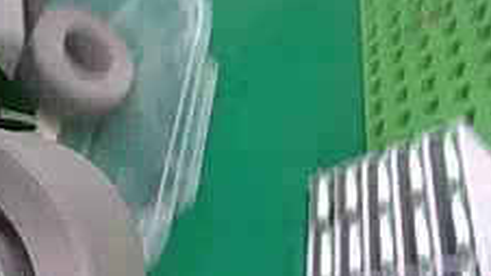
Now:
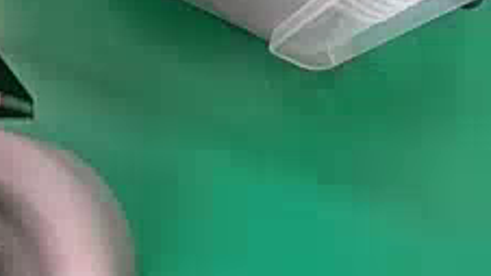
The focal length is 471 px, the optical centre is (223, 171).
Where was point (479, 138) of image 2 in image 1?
out of view
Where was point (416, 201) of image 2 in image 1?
out of view
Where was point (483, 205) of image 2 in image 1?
out of view
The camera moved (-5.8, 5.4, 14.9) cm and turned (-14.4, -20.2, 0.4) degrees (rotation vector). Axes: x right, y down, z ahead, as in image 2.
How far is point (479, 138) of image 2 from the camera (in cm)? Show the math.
Same point in image 1: out of view, so can't triangulate
Depth ≈ 31.3 cm
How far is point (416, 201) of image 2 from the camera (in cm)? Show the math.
Same point in image 1: out of view, so can't triangulate
Depth ≈ 28.5 cm
